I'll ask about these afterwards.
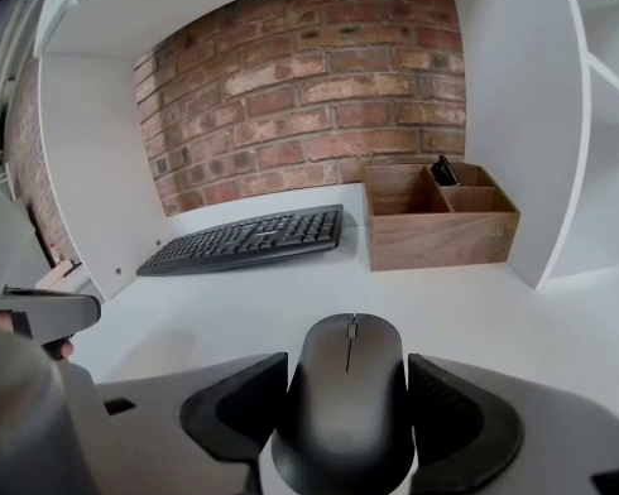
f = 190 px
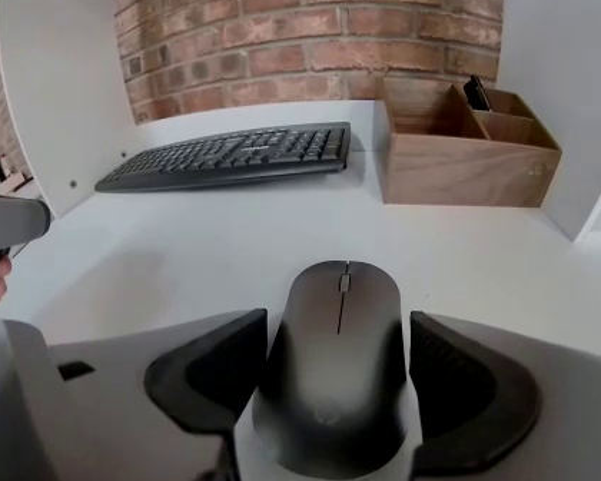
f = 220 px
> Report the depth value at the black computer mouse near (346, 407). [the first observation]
around 2.5 in
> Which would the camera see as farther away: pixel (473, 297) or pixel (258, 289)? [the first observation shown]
pixel (258, 289)
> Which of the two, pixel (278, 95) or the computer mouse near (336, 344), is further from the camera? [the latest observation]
pixel (278, 95)
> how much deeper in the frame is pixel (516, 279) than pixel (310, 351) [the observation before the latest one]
around 1.9 in
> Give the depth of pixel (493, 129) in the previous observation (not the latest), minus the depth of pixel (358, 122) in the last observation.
-4.8 in
